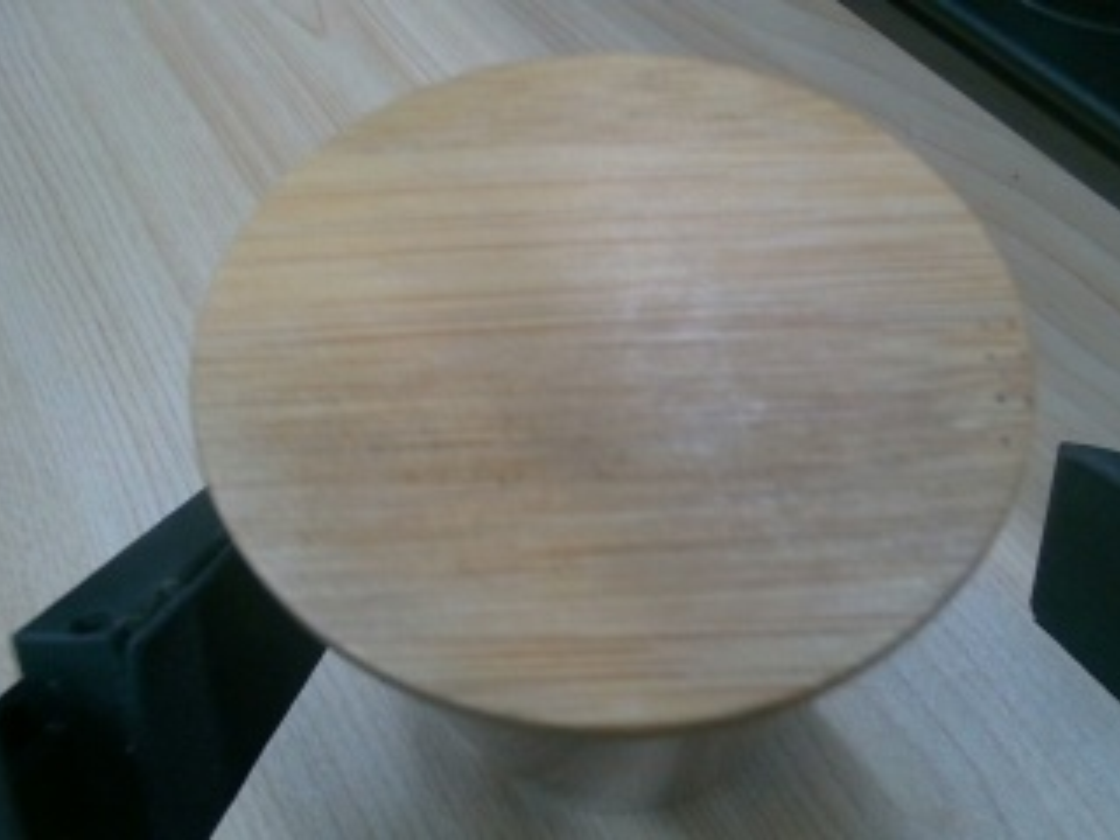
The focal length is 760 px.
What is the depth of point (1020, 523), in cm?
14.5
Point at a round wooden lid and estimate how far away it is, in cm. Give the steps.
Pixel: (614, 379)
Endpoints: (194, 395), (1030, 395)
Span in the image = 1030 - 194 = 836 px
Physical span ≈ 6.4 cm
Depth = focal length · physical span / span in the image = 760 · 6.4 / 836 = 5.8 cm
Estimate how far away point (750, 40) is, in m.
0.222
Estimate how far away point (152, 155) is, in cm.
19.5
